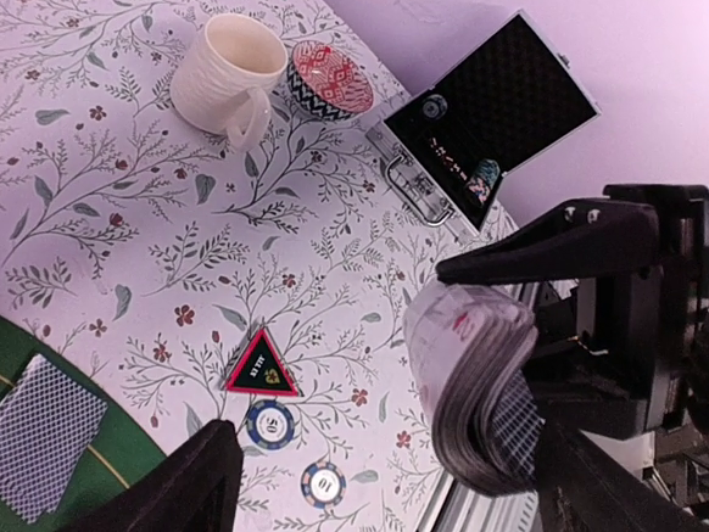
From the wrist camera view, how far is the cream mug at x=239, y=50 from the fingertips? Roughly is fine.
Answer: 40 cm
